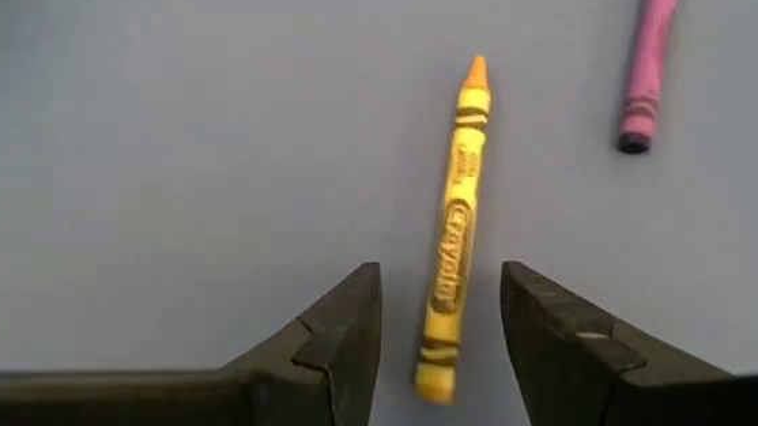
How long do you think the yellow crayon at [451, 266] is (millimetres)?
93 millimetres

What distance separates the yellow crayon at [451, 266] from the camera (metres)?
0.11 metres

